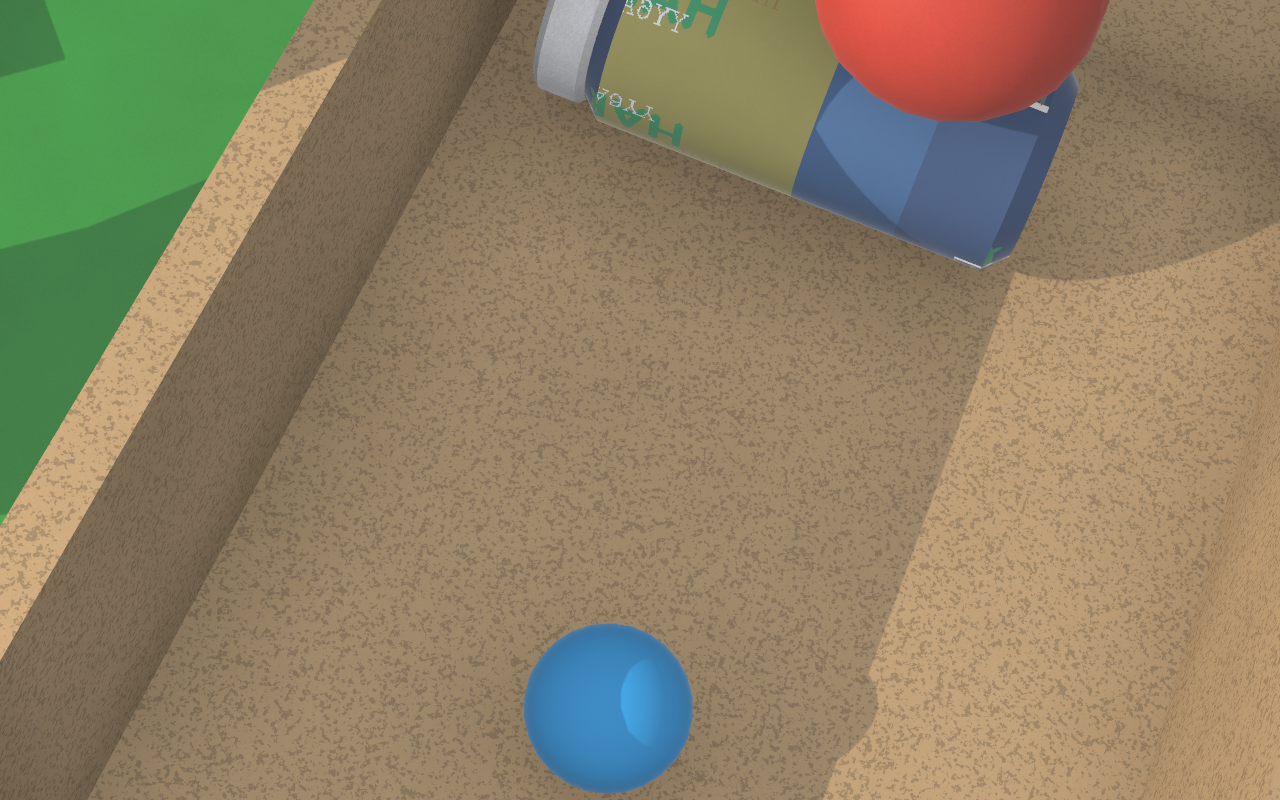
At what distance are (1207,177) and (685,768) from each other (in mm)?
241

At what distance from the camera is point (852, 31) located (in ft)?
1.828

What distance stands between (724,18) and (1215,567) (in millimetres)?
190

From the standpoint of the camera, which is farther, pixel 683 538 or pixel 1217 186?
pixel 1217 186

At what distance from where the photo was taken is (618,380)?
0.621 m

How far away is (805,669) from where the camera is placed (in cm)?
58.8

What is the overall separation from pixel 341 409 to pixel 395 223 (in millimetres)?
58

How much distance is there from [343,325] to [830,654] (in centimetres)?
15.3

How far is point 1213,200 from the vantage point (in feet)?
2.209

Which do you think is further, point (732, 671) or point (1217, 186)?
point (1217, 186)

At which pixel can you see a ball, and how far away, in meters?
[608, 708], 0.536 meters

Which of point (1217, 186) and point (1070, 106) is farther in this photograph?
point (1217, 186)

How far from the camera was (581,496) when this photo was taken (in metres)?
0.603

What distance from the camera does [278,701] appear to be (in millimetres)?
567

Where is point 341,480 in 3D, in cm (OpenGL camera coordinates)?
(-7.6, -2.0, -59.7)

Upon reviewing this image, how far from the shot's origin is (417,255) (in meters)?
0.632

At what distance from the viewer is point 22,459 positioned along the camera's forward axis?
0.592 meters

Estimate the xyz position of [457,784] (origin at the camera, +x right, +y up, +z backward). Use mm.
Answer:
(-44, -92, -562)
